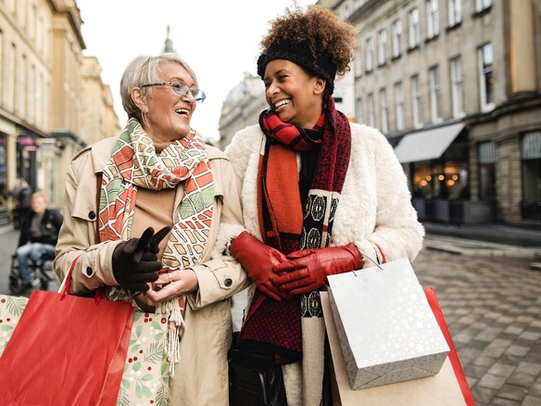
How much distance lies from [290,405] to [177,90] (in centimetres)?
144

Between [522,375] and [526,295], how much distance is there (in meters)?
3.21

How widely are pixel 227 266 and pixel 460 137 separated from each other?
21341 millimetres

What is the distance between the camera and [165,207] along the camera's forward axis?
1.85m

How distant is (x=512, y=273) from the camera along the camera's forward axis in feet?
26.7

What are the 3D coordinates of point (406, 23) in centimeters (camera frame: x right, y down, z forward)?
(779, -1034, 2484)

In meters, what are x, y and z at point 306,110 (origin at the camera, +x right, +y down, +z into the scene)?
(0.16, -0.42, 1.91)

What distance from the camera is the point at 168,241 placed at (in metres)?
1.75

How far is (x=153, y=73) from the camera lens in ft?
6.17

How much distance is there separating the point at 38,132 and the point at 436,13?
2317cm

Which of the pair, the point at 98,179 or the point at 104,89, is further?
the point at 104,89

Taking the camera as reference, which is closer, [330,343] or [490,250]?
[330,343]

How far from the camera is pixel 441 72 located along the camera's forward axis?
72.6ft

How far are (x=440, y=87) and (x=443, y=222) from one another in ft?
25.0

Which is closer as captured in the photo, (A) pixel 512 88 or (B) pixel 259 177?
(B) pixel 259 177

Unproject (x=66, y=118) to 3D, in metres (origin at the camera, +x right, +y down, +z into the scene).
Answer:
(-14.85, -6.16, 29.69)

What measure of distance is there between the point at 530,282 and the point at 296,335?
23.3ft

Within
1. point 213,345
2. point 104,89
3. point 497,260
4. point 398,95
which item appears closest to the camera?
point 213,345

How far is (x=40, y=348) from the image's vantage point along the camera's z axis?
1359 millimetres

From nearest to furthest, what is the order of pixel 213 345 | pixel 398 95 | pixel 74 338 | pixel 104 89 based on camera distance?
1. pixel 74 338
2. pixel 213 345
3. pixel 398 95
4. pixel 104 89

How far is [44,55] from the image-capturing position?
26.5 meters

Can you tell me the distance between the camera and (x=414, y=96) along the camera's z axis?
2444cm
